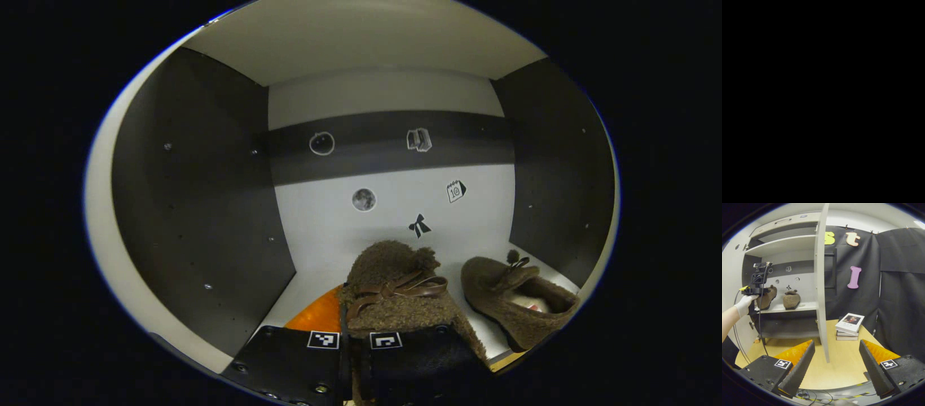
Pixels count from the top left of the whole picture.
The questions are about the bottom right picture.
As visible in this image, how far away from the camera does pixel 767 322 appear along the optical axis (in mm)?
646

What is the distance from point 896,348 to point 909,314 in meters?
0.52

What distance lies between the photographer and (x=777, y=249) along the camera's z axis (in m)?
0.47

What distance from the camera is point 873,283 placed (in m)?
0.94

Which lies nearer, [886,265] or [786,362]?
[786,362]

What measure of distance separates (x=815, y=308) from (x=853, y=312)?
0.73 meters

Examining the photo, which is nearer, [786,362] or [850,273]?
[786,362]

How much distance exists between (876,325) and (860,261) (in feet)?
3.29

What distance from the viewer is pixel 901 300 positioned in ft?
2.14

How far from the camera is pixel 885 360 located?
0.06 meters

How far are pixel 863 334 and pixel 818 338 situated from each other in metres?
0.36

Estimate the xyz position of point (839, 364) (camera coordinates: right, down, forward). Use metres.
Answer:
(0.075, 0.380, 0.388)

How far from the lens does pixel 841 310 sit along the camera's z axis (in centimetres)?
105.2

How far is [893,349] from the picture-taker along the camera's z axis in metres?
0.70

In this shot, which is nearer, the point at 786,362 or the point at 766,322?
the point at 786,362

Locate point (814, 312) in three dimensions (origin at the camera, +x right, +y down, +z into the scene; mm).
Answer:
(-78, 76, 770)

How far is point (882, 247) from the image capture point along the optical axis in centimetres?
69.3
